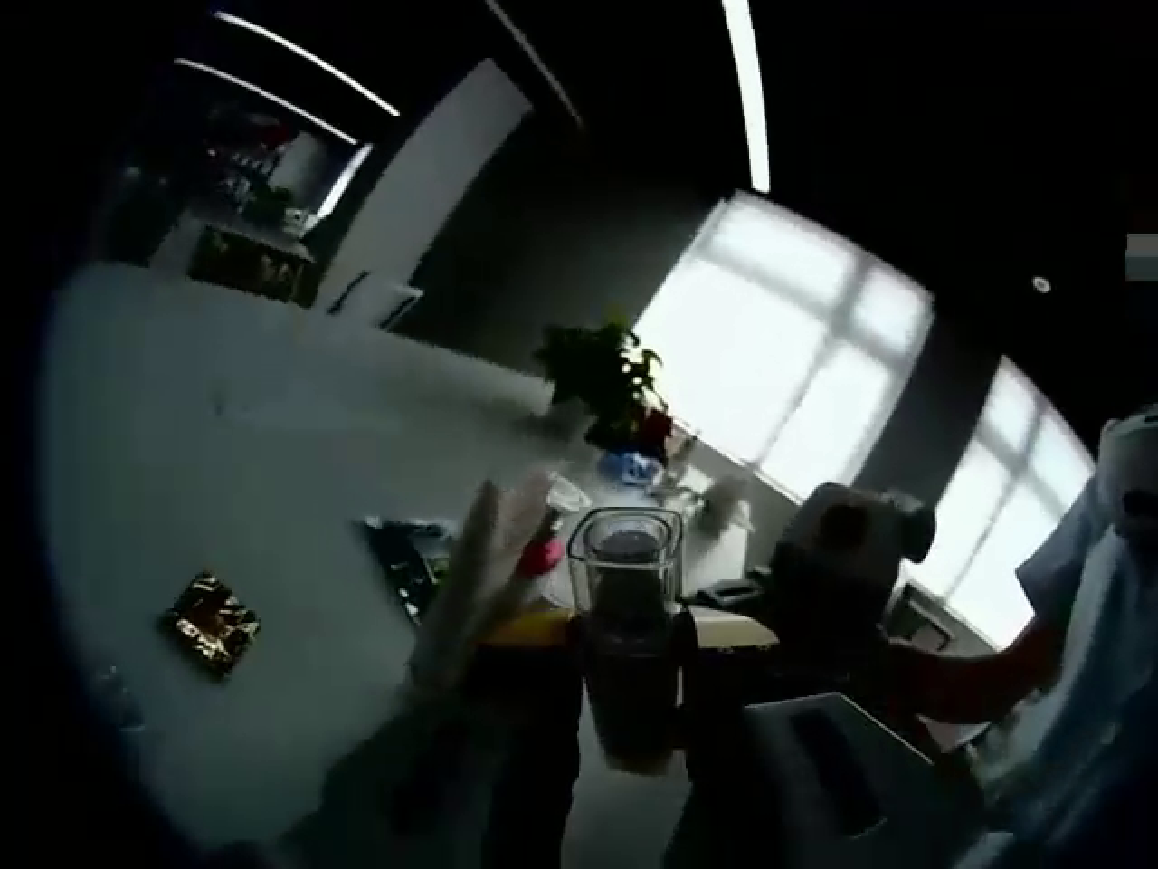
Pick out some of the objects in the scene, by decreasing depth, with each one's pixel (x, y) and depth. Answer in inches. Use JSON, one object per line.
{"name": "potted green plant", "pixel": [603, 377], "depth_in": 39.7}
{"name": "red round object", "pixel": [540, 558], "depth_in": 8.3}

